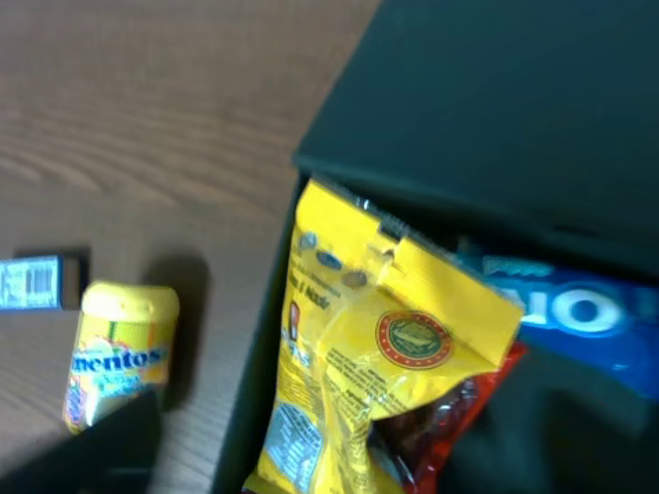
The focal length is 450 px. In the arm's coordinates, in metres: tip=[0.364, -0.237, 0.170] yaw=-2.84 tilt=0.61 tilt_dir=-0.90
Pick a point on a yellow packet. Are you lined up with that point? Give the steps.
Yellow packet: at (396, 325)
Spot straight below the gripper: (399, 359)
Offset right in the image: about -0.002 m
Offset up in the image: about 0.012 m
Image right, in the arm's axes = (cos(yaw), sin(yaw)) = (cos(-2.84), sin(-2.84)) = (-0.955, -0.297)
Image up, in the arm's axes = (-sin(yaw), cos(yaw)) = (0.297, -0.955)
Move = offset right * image right + offset up * image up = -0.002 * (-0.955, -0.297) + 0.012 * (0.297, -0.955) = (0.005, -0.011) m
Target = tip + move = (0.364, -0.237) + (0.005, -0.011) = (0.369, -0.248) m
Length of the move = sqrt(0.005^2 + (-0.011)^2) = 0.012 m
Lined up (within 0.02 m)? 0.012 < 0.02, so yes
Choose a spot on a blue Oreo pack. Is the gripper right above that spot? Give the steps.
Blue Oreo pack: at (605, 320)
Spot straight below the gripper: (399, 359)
Offset right in the image: about 0.090 m
Offset up in the image: about 0.015 m
Image right, in the arm's axes = (cos(yaw), sin(yaw)) = (cos(-2.84), sin(-2.84)) = (-0.955, -0.297)
Image up, in the arm's axes = (-sin(yaw), cos(yaw)) = (0.297, -0.955)
Move = offset right * image right + offset up * image up = 0.090 * (-0.955, -0.297) + 0.015 * (0.297, -0.955) = (-0.081, -0.041) m
Target = tip + move = (0.364, -0.237) + (-0.081, -0.041) = (0.283, -0.278) m
Length of the move = sqrt((-0.081)^2 + (-0.041)^2) = 0.091 m
Lined up (within 0.02 m)? 0.091 >= 0.02, so no
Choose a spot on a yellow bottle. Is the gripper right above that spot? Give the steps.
Yellow bottle: at (129, 312)
Spot straight below the gripper: (399, 359)
Offset right in the image: about -0.168 m
Offset up in the image: about 0.013 m
Image right, in the arm's axes = (cos(yaw), sin(yaw)) = (cos(-2.84), sin(-2.84)) = (-0.955, -0.297)
Image up, in the arm's axes = (-sin(yaw), cos(yaw)) = (0.297, -0.955)
Move = offset right * image right + offset up * image up = -0.168 * (-0.955, -0.297) + 0.013 * (0.297, -0.955) = (0.164, 0.037) m
Target = tip + move = (0.364, -0.237) + (0.164, 0.037) = (0.528, -0.200) m
Length of the move = sqrt(0.164^2 + 0.037^2) = 0.168 m
Lined up (within 0.02 m)? 0.168 >= 0.02, so no
